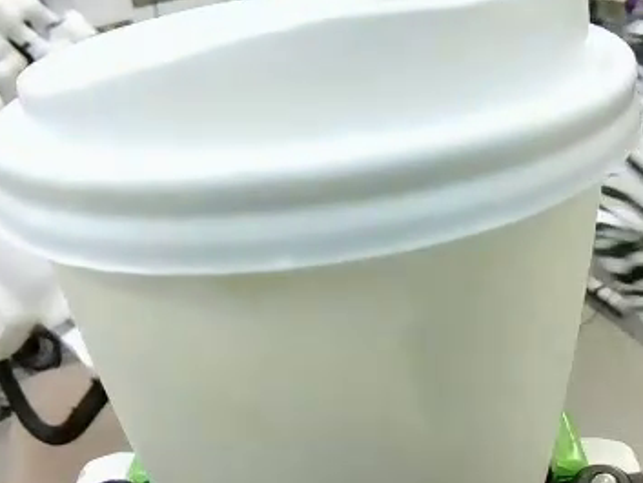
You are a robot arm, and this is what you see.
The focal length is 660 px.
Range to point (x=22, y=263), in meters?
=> 0.509 m
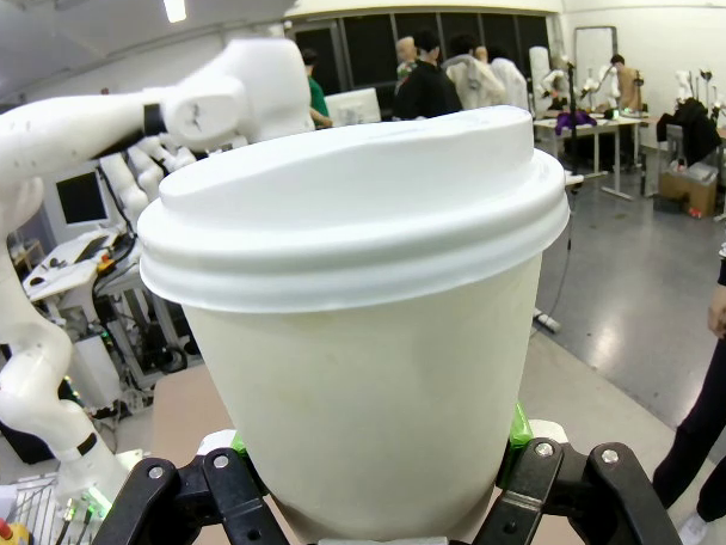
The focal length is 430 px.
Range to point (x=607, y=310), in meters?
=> 2.412 m
